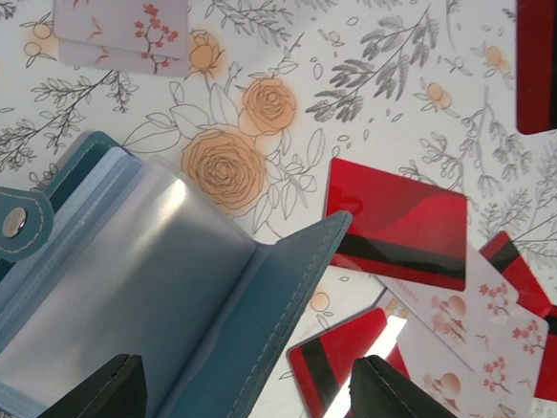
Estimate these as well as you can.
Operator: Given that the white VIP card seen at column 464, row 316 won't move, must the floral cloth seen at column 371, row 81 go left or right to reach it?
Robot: Right.
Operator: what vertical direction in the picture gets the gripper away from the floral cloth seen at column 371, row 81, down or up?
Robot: Down.
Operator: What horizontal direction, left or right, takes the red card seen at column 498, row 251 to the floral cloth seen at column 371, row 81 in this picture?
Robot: Left.
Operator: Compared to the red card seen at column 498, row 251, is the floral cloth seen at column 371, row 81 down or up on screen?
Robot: Up.
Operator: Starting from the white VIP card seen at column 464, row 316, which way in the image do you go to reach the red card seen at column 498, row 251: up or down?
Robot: Up.
